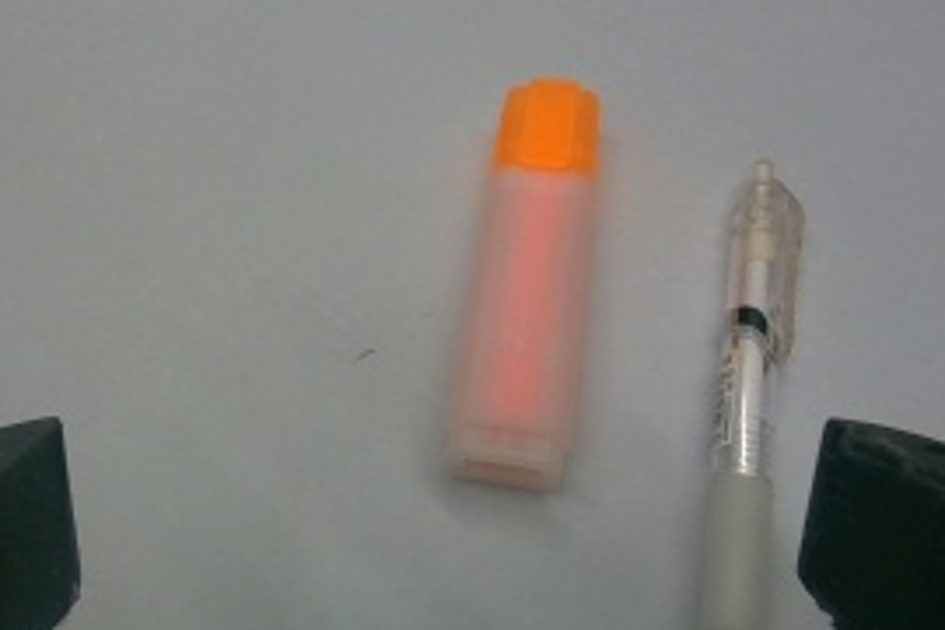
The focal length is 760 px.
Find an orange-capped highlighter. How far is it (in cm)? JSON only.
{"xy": [526, 295], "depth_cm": 16.4}
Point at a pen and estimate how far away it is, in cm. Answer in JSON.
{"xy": [771, 215], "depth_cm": 18.9}
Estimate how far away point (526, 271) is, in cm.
16.8
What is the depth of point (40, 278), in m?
0.198
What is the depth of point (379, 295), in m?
0.187
